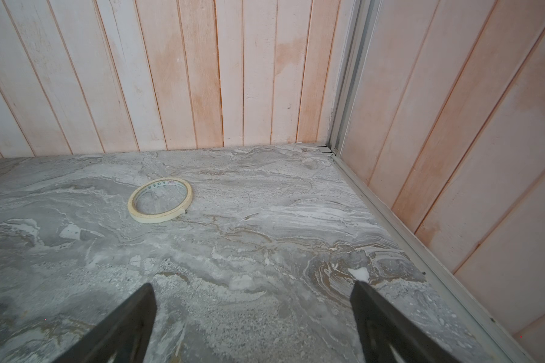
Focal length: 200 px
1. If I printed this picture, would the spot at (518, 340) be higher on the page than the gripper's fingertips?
no
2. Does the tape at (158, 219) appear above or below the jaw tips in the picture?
above
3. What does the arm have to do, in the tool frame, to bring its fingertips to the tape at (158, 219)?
13.7 cm to the left, then 8.4 cm down, then 16.3 cm forward
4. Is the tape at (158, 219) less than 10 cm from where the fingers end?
no
